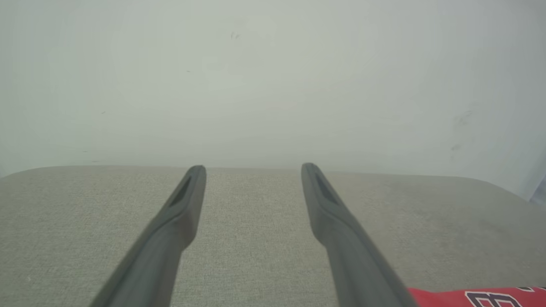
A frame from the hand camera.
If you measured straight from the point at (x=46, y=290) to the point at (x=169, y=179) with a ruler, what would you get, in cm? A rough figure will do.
Around 23 cm, point to point.
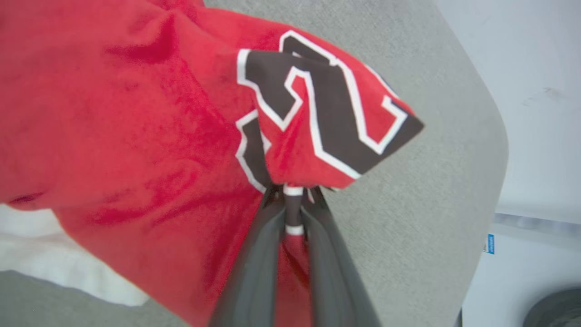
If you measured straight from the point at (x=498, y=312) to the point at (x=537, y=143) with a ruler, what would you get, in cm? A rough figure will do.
Around 59 cm, point to point.
